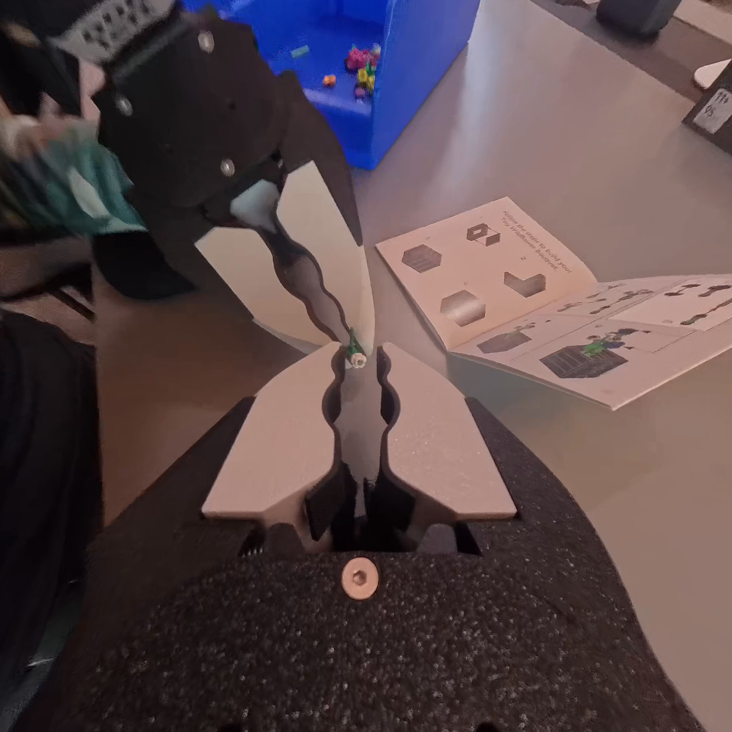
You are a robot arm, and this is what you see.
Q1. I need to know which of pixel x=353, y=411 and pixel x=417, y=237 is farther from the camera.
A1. The more distant is pixel x=417, y=237.

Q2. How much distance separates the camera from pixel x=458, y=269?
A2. Roughly 216 millimetres from the viewpoint.

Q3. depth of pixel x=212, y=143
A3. It's about 126 millimetres away.

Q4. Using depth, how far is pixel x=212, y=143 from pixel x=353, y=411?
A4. Around 140 millimetres.

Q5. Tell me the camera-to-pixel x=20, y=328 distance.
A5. Roughly 191 millimetres from the viewpoint.

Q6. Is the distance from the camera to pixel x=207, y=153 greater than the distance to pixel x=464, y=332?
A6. No.

